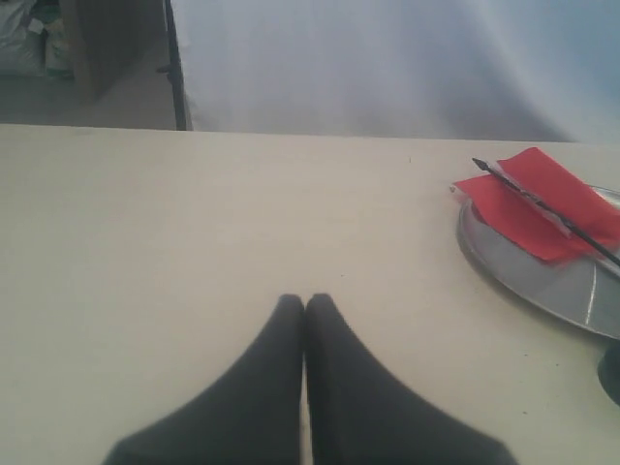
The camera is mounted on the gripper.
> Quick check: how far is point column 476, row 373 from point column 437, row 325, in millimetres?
46 millimetres
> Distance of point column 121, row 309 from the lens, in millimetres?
361 millimetres
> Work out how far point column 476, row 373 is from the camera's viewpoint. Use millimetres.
334 millimetres
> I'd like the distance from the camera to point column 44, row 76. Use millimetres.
1752 millimetres
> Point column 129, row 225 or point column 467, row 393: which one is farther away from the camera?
point column 129, row 225
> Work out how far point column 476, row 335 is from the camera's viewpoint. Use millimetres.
364 millimetres
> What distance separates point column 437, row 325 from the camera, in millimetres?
369 millimetres
